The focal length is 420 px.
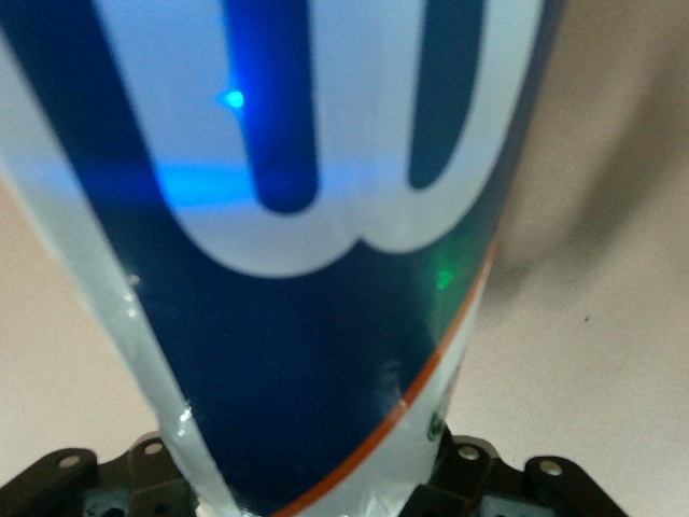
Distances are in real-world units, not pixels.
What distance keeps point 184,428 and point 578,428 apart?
0.168 metres

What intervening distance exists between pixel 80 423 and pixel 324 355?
20.5 cm

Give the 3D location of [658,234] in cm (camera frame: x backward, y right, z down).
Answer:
(-11.5, 8.7, -0.8)

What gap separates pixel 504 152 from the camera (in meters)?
0.107

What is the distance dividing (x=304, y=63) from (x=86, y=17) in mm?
41

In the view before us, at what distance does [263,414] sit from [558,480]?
72mm

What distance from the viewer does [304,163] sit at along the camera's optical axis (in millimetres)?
99

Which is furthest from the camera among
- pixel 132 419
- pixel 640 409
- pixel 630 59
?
pixel 132 419

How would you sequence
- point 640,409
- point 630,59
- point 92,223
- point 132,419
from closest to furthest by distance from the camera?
point 630,59, point 92,223, point 640,409, point 132,419

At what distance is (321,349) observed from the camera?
3.81 inches

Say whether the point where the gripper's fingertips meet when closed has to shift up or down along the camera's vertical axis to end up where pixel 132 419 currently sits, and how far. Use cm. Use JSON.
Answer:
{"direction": "down", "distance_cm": 2.0}

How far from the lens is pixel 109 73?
0.084 metres

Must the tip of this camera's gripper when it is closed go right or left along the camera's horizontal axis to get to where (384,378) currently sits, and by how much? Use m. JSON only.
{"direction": "right", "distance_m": 0.020}

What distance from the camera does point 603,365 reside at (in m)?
0.155

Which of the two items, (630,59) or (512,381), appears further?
(512,381)

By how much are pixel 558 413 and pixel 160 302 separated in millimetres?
168

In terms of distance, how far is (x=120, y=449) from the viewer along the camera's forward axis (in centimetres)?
24.6

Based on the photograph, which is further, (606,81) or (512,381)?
(512,381)

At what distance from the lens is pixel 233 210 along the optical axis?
9.4 centimetres

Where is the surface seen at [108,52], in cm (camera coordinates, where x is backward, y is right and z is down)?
(-8.0, -4.7, -4.1)

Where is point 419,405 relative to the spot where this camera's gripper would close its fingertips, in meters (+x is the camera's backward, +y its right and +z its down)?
(0.041, 0.032, -0.020)

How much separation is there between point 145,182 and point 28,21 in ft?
0.119

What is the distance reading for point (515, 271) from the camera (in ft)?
0.425

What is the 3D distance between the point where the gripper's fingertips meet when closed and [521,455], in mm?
110

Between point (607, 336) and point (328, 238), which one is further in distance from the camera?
point (607, 336)

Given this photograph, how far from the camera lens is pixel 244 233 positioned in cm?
9.2

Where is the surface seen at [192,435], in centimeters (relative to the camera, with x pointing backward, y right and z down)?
(-10.3, -3.9, 4.3)
